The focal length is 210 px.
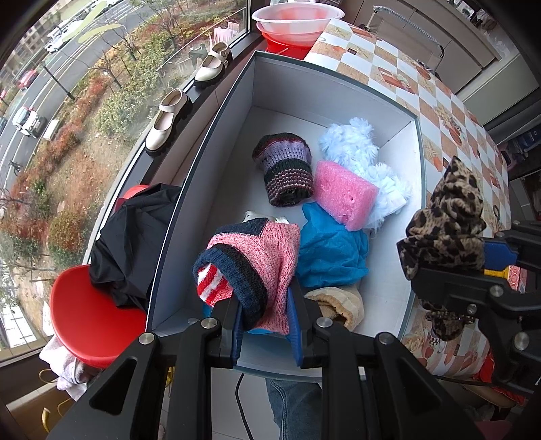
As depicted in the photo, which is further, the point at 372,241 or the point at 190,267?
the point at 372,241

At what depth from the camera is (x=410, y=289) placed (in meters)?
0.14

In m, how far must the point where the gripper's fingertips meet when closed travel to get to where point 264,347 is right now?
0.08

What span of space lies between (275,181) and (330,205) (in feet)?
0.20

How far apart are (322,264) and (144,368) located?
170mm

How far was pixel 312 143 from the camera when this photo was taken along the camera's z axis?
0.25 m

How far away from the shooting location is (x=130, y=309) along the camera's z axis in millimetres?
382

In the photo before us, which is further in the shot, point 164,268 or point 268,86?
point 268,86

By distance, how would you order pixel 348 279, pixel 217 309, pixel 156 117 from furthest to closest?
pixel 156 117 > pixel 348 279 > pixel 217 309

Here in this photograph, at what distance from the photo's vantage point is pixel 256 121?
0.25m

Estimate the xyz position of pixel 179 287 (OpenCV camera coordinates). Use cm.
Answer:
(-7.9, 5.2, 17.6)

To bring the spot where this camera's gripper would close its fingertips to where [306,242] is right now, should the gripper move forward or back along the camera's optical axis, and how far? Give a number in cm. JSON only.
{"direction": "forward", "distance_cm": 6.1}

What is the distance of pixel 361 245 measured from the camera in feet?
0.67

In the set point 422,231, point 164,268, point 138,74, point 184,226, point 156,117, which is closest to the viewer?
point 422,231

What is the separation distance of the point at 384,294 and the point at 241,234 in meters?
0.16

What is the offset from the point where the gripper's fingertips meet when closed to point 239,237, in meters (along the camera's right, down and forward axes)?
(-0.014, -0.031, -0.018)

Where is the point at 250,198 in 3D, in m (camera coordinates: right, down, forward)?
(-0.017, -0.038, 0.235)

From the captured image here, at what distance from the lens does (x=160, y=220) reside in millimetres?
390

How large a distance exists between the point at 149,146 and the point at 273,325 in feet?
2.23

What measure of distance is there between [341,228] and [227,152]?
0.15m

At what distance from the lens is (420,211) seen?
0.07 metres

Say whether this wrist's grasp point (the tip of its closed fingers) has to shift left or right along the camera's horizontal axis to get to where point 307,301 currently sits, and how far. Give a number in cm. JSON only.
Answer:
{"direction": "right", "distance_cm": 2.0}

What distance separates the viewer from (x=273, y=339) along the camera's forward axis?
0.18m

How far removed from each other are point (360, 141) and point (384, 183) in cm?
5.8

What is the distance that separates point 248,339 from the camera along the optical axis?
0.17 m

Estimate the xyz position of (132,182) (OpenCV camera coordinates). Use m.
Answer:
(-0.443, -0.161, 0.577)
